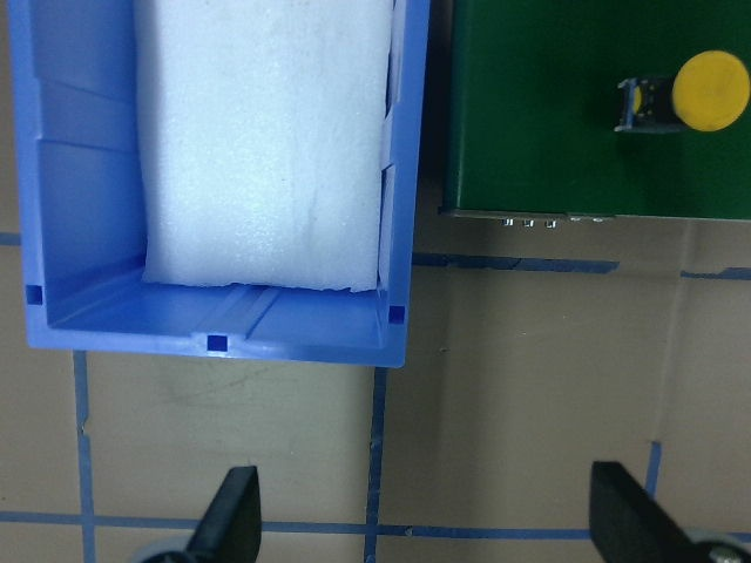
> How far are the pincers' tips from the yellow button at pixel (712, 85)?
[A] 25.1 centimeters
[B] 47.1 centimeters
A
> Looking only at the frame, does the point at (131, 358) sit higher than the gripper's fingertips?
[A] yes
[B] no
A
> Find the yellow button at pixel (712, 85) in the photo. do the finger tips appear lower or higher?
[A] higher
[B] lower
B
